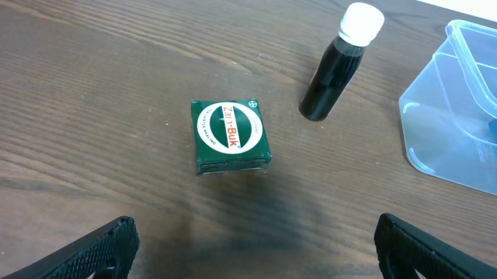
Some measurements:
Which half, top or bottom, does the white cap @ <363, 19> occupy after the frame is given a three-quarter turn clockwise? Top.
Is 'go right' good advice for getting the gripper to the white cap @ <363, 19>, judging by the camera view? Yes.
